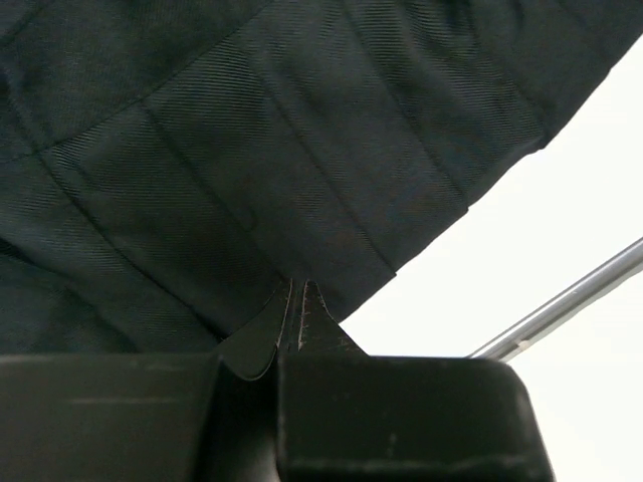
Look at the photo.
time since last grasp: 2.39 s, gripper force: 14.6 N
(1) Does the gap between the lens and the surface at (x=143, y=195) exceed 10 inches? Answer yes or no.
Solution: no
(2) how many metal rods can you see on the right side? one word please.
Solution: one
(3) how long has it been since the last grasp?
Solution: it has been 2.39 s since the last grasp.
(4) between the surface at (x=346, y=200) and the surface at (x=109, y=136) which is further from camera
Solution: the surface at (x=346, y=200)
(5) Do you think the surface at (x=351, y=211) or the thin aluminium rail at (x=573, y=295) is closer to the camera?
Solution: the surface at (x=351, y=211)
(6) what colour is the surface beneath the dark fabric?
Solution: plain white
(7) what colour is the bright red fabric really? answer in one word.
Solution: black
